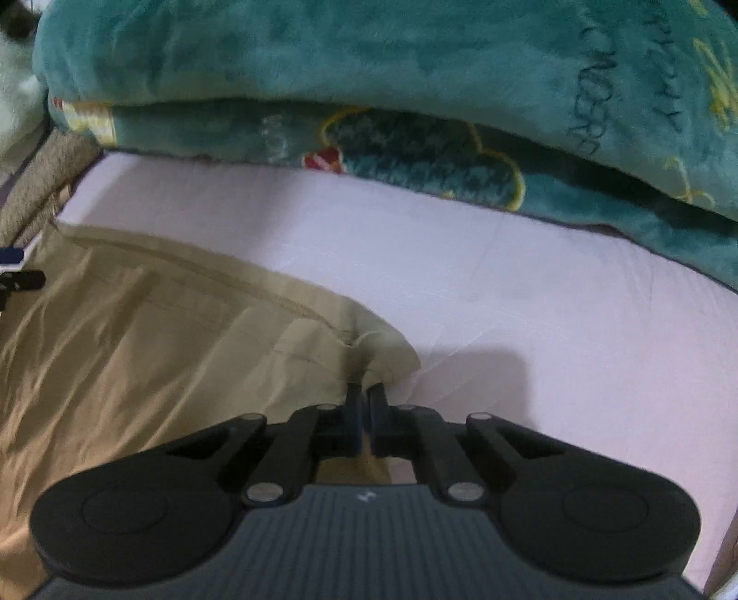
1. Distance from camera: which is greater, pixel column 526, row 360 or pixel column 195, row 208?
Pixel column 195, row 208.
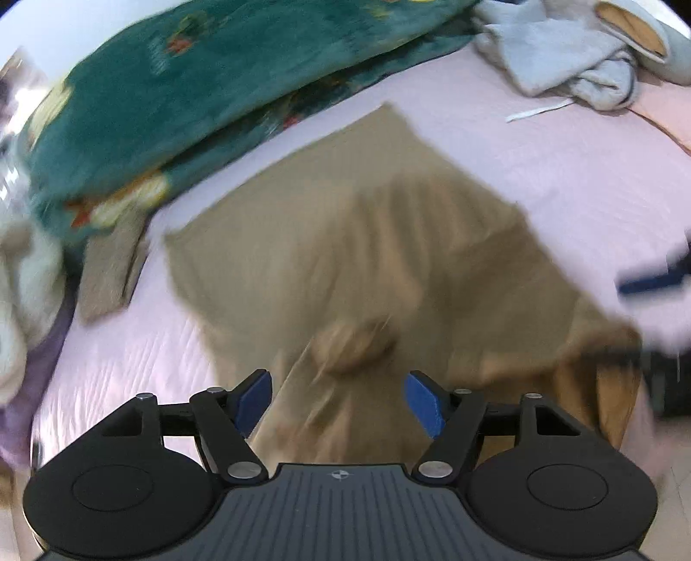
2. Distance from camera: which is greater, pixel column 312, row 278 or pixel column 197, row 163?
Pixel column 197, row 163.
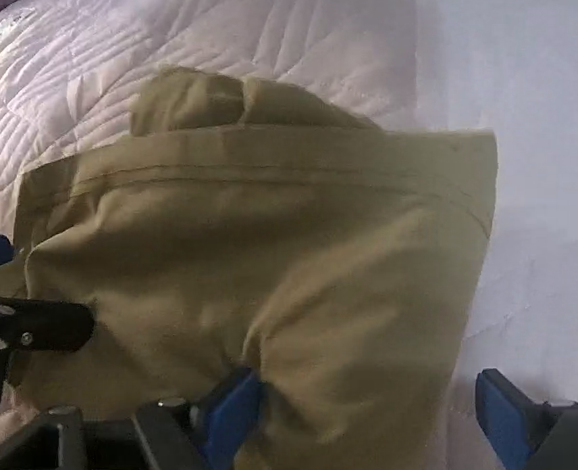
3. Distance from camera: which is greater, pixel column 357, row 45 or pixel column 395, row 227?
Pixel column 357, row 45.
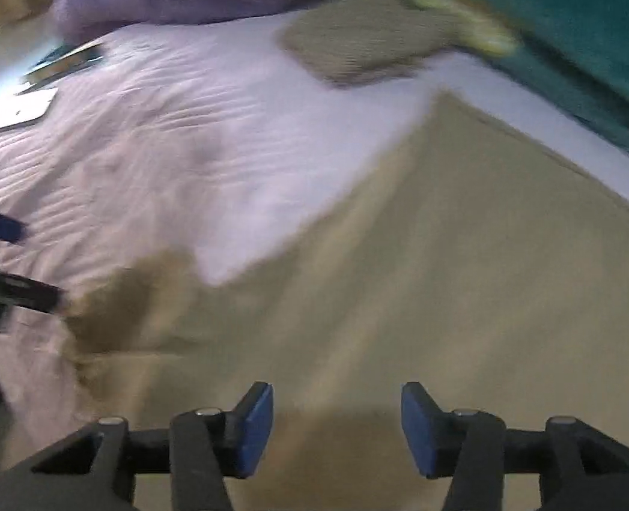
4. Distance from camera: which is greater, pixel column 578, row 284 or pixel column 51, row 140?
Pixel column 51, row 140.
